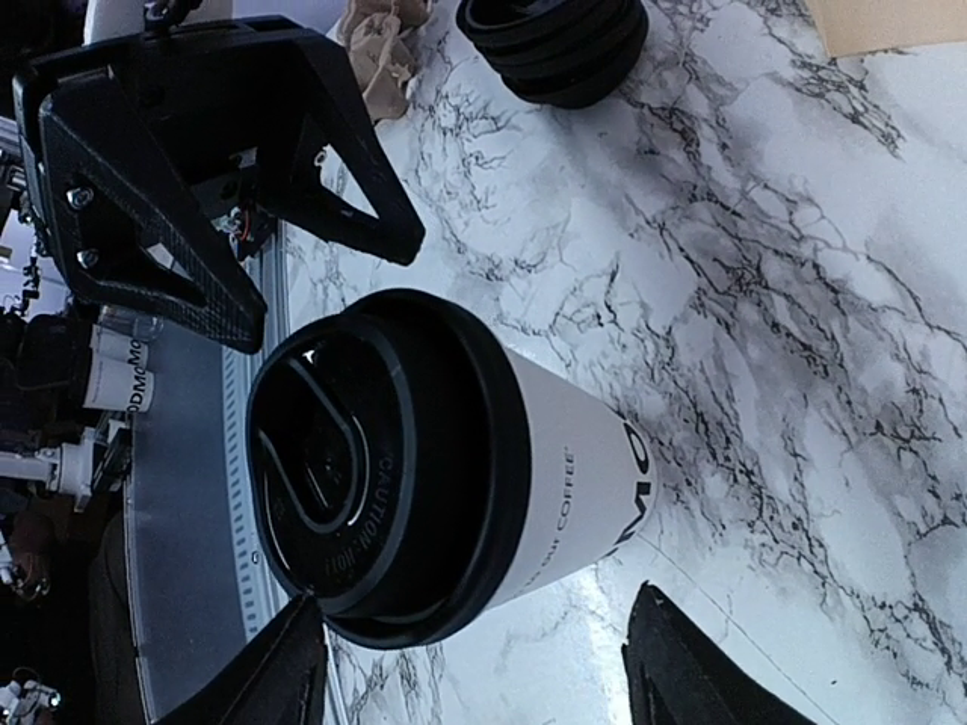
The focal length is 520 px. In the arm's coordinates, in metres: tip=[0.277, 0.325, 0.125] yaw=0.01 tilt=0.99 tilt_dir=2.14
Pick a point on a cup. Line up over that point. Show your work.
Cup: at (567, 470)
Spot straight below the gripper: (476, 622)
Offset right in the image ≈ 0.008 m
Offset up in the image ≈ 0.032 m
Image right, in the arm's axes = (cos(yaw), sin(yaw)) = (cos(0.01), sin(0.01)) = (1.000, 0.010)
Image up, in the arm's axes = (-sin(yaw), cos(yaw)) = (-0.010, 1.000)
Move = offset right · image right + offset up · image up = 0.008 · (1.000, 0.010) + 0.032 · (-0.010, 1.000) = (0.008, 0.032) m
Target = tip + move = (0.277, 0.325) + (0.008, 0.032) = (0.285, 0.357) m
Length of the move = √(0.008² + 0.032²) = 0.033 m
Lined up before the move (within 0.02 m)? 0.033 ≥ 0.02, so no
